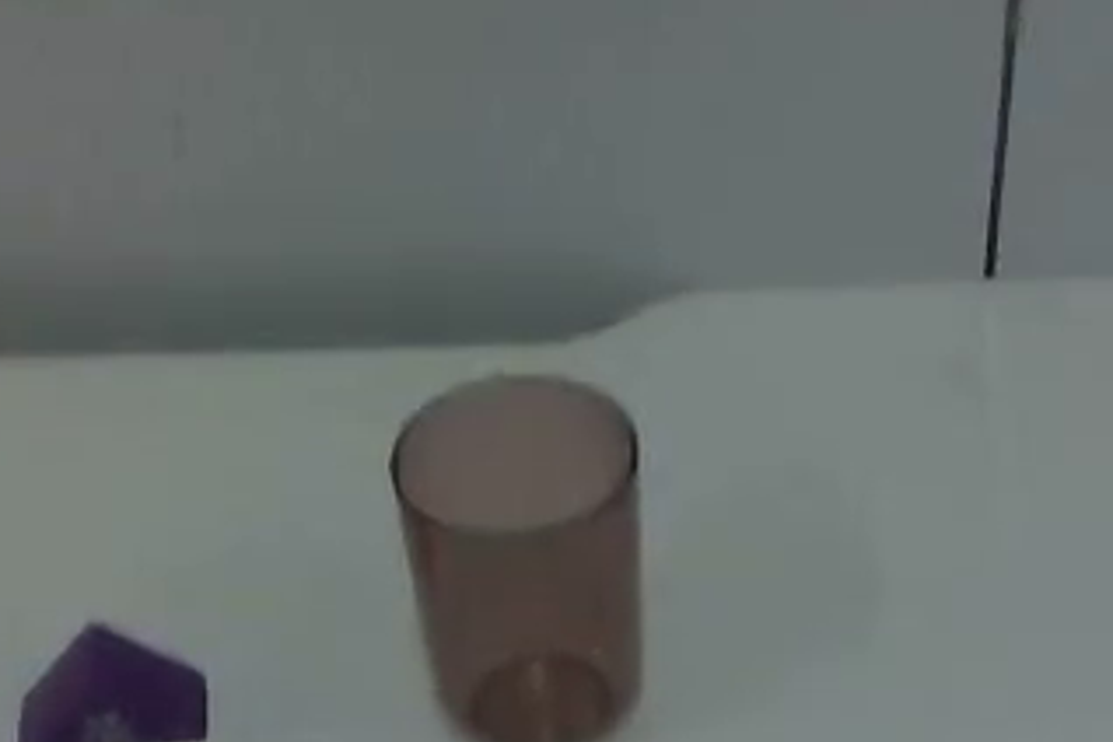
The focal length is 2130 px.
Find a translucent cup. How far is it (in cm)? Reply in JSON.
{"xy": [516, 470], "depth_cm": 61.9}
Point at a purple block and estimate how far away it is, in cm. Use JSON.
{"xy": [110, 698], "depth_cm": 64.1}
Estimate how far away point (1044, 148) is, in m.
0.746
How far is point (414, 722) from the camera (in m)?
0.650
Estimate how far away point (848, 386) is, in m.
0.752
